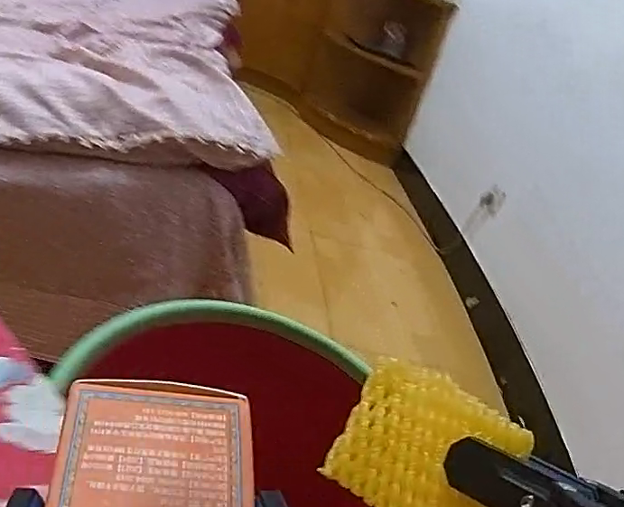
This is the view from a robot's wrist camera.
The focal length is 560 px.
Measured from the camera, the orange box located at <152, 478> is 10.3 centimeters away.
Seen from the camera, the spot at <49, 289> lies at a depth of 67.7 centimeters.
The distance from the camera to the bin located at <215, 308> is 36.0 centimeters.
